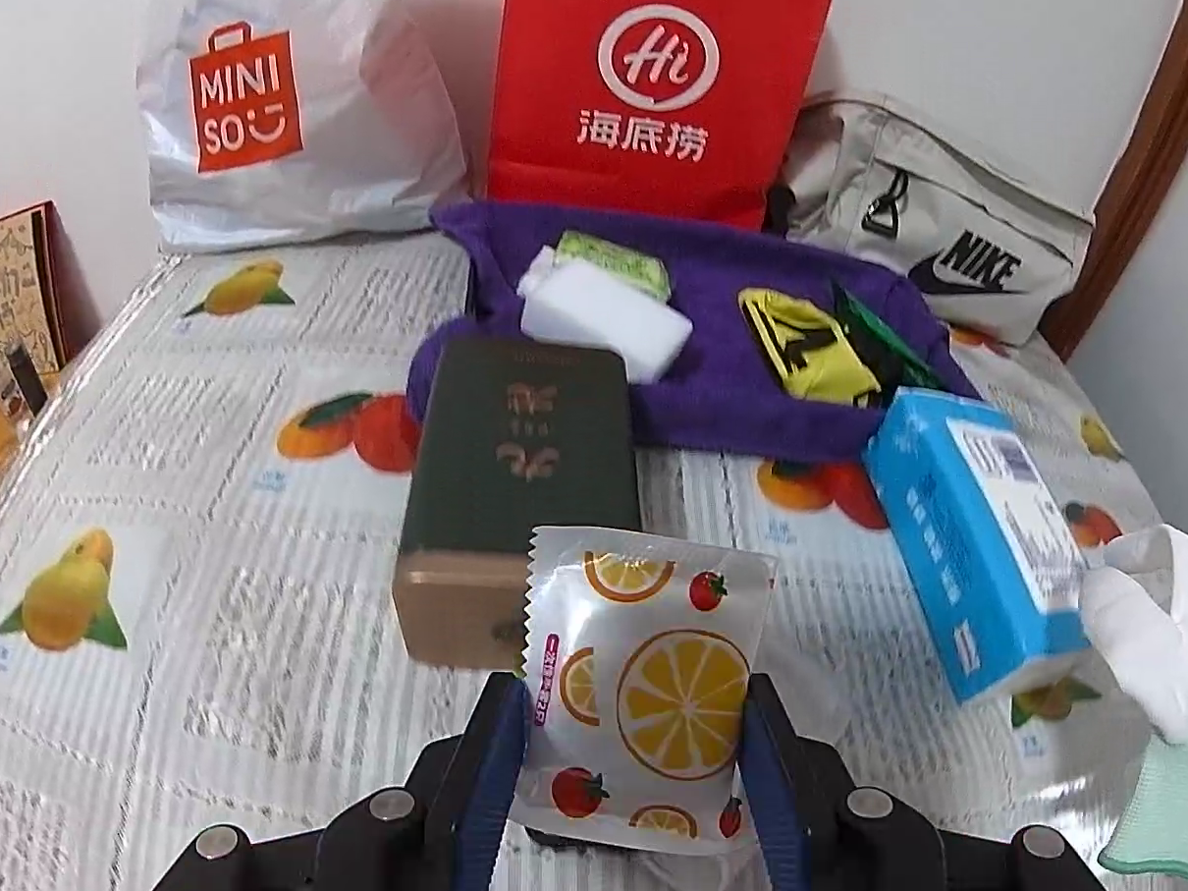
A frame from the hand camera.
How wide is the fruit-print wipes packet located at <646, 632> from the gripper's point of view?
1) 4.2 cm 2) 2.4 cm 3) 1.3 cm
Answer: 1)
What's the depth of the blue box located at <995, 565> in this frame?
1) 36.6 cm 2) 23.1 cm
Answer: 2)
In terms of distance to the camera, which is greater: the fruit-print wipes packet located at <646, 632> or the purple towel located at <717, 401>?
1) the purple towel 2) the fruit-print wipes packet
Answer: 1)
